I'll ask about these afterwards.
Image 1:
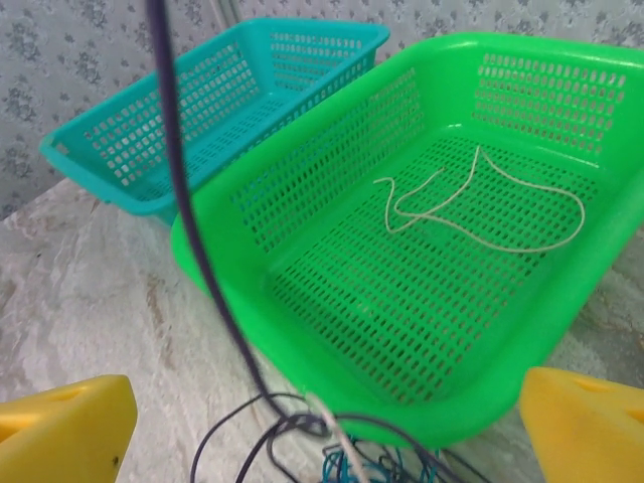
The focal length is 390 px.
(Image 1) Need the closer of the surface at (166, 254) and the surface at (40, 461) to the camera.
the surface at (40, 461)
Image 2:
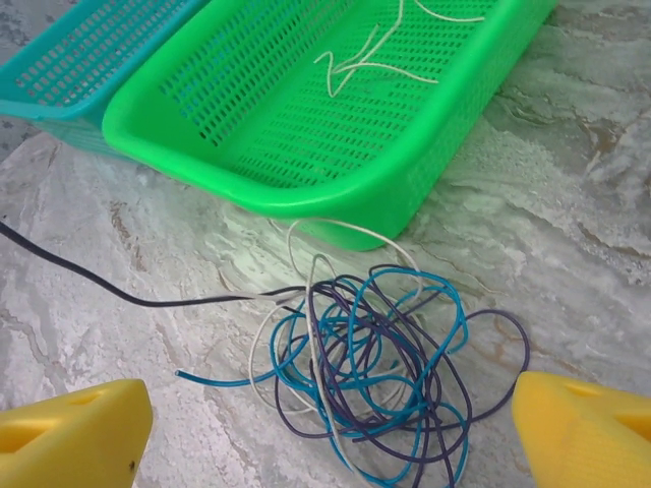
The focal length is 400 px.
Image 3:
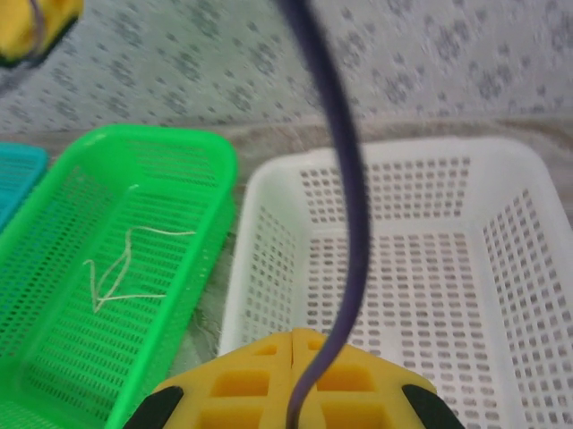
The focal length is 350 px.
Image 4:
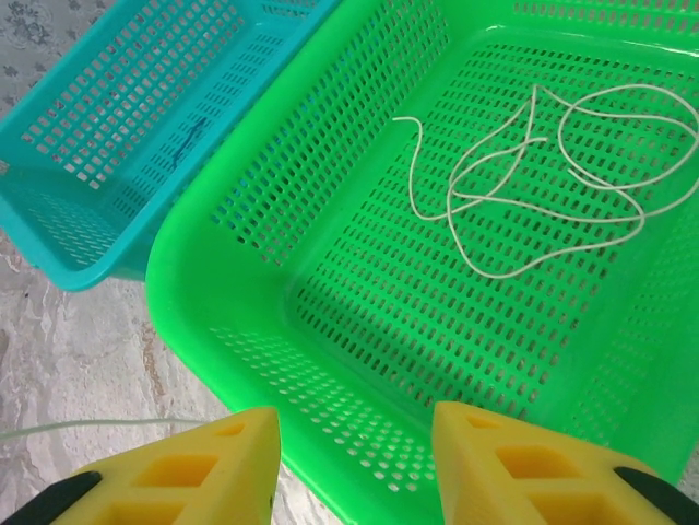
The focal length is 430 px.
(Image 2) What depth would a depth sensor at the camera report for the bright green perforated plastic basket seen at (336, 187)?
16.8cm
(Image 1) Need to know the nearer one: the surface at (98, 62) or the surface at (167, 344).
the surface at (167, 344)
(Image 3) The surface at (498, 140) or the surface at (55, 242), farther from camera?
the surface at (55, 242)
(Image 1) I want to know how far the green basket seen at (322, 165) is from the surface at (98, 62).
49.8cm
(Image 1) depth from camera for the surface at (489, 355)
26.9cm
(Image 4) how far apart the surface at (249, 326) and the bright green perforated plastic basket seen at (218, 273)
3.9cm
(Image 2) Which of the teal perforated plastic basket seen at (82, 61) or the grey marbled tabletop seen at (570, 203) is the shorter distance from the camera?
the grey marbled tabletop
